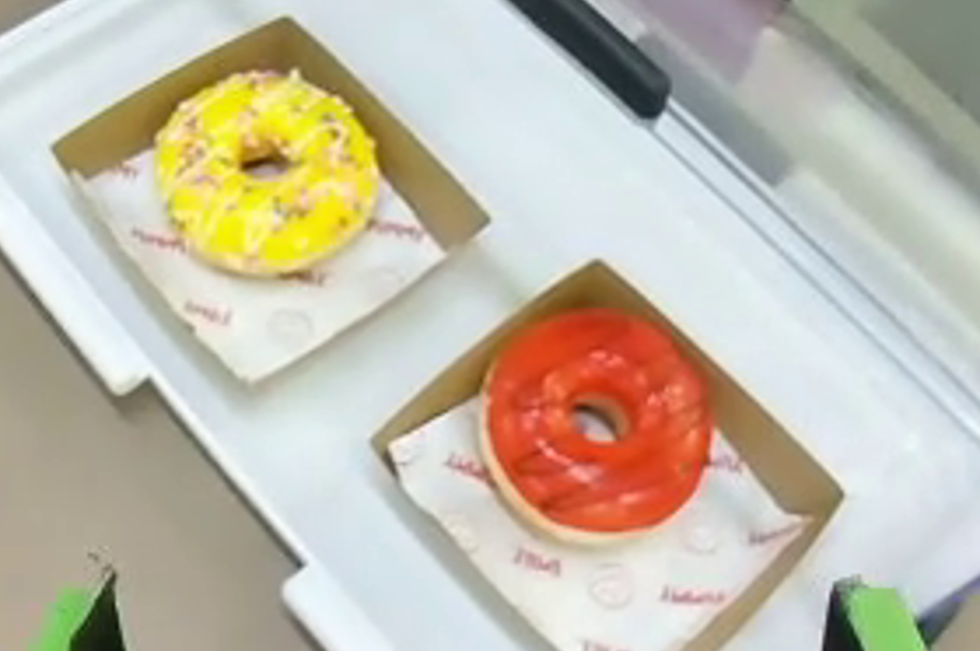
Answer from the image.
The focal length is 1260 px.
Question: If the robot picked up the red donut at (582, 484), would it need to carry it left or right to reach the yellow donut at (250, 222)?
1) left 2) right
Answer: 1

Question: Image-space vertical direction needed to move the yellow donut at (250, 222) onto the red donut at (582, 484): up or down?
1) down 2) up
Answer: 1

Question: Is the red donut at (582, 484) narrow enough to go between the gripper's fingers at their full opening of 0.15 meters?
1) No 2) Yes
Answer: 2

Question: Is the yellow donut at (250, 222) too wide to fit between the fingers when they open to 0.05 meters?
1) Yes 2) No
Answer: 1

